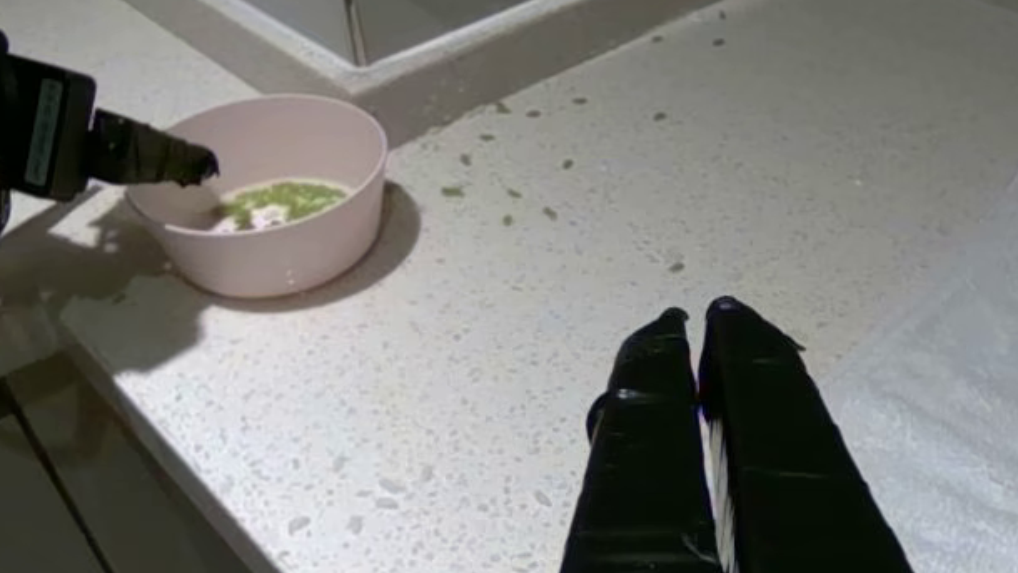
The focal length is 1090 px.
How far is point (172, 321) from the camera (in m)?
0.490
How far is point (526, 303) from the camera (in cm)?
49.2
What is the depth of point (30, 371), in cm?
53.5
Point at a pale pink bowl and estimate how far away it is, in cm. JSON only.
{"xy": [289, 132], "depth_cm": 55.6}
